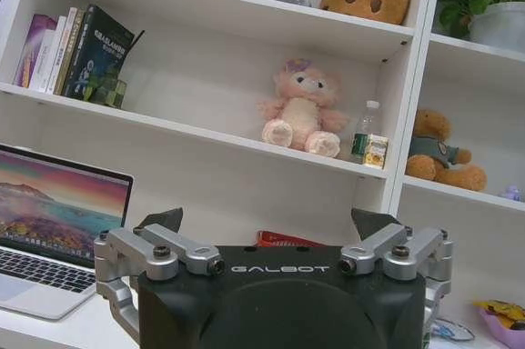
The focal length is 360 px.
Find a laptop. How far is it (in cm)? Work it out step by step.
Location: (41, 226)
Edges: (23, 311), (62, 159)
Size in pixels = √((62 − 23)² + (311 − 159)²) = 157 px
Physical size ≈ 28.3 cm
Depth = focal length × physical size ÷ size in pixels = 360 × 28.3 ÷ 157 = 64.9 cm
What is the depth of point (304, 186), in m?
1.045
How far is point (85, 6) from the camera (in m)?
1.124
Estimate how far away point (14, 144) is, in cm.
96.3
